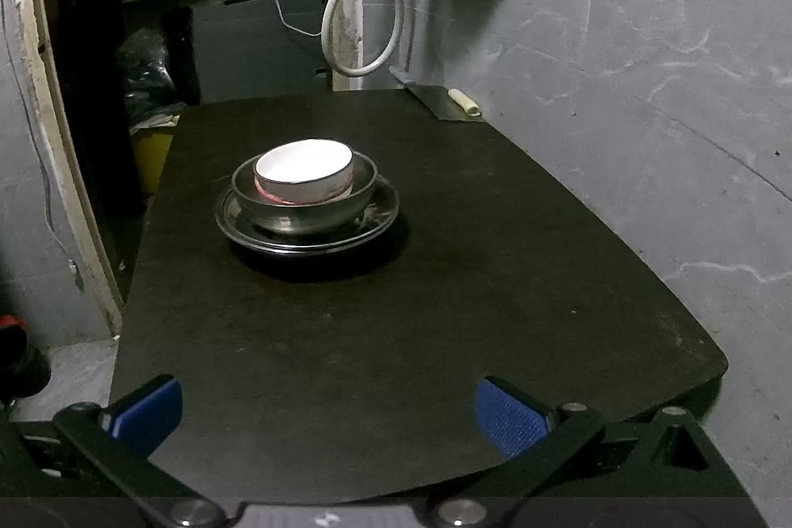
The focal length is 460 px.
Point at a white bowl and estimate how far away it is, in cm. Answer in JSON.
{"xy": [314, 169], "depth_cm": 37.3}
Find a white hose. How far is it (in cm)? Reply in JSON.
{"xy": [338, 66], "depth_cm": 89.3}
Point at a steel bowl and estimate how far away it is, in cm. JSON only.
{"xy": [286, 220], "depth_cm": 36.3}
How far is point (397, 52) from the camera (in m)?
0.968
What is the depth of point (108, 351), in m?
1.299
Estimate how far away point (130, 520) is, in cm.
4.9
